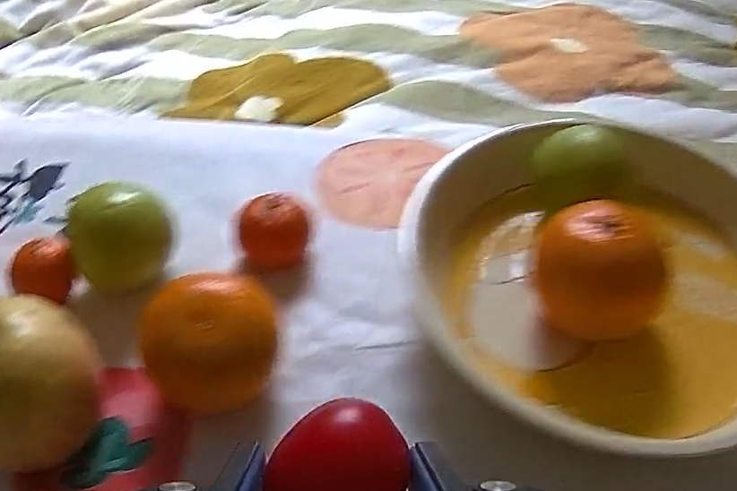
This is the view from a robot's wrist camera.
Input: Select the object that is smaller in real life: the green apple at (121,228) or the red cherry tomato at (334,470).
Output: red cherry tomato
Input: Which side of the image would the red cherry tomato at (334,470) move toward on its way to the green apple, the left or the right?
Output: left
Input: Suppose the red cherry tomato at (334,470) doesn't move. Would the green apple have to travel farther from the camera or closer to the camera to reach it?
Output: closer
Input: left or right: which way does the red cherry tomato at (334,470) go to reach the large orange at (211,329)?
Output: left
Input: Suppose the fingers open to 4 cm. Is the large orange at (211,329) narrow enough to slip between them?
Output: no
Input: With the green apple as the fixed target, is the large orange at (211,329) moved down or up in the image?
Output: up
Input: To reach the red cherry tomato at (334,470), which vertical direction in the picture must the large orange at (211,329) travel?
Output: down
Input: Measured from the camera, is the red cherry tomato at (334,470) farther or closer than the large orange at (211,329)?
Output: closer
